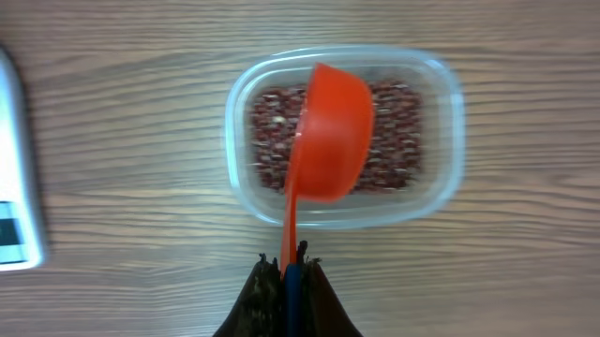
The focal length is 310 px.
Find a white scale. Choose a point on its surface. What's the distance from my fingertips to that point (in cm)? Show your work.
Where the fingertips would meet: at (296, 278), depth ≈ 9.5 cm
White scale: at (22, 247), depth ≈ 25.5 cm
Forward = object depth - fingertip depth = 25.5 - 9.5 = 16.0 cm
Right of the fingertips ≈ -23.3 cm
Down from the fingertips ≈ 3.3 cm
Straight-line distance = sqrt(forward^2 + right^2 + down^2) = sqrt(16.0^2 + (-23.3)^2 + 3.3^2) = 28.5 cm
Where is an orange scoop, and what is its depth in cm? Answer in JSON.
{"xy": [330, 150], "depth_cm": 14.2}
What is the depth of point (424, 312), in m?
0.294
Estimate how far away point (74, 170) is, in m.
0.268
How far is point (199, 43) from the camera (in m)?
0.263
